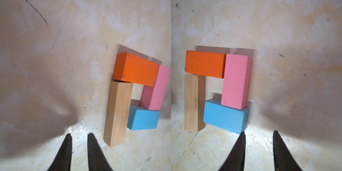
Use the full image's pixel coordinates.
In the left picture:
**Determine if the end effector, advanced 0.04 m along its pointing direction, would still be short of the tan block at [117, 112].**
No

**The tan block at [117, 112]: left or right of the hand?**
From the hand's current position, the tan block at [117, 112] is to the right.

